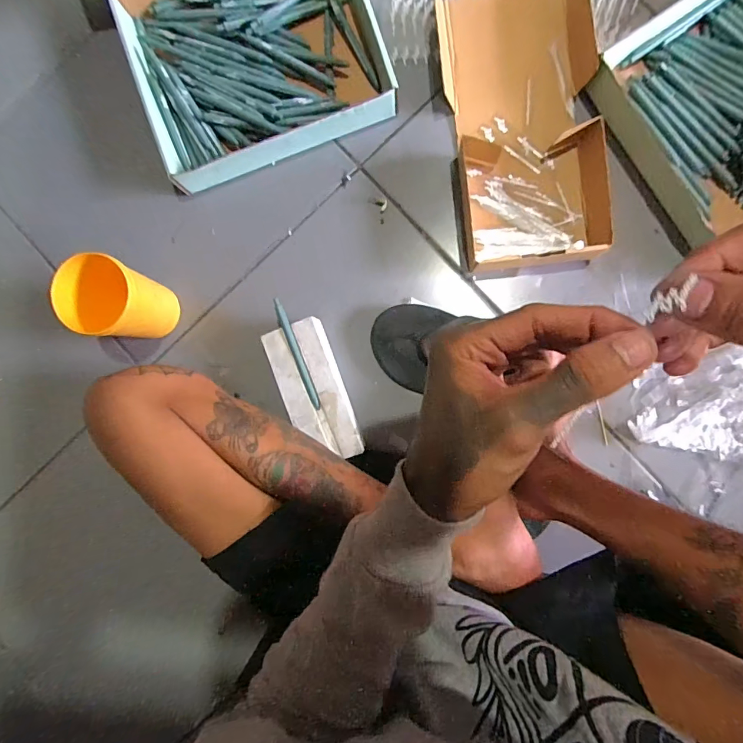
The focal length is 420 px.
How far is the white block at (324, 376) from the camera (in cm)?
54.5
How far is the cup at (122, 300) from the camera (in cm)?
51.5
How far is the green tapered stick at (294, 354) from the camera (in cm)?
53.1
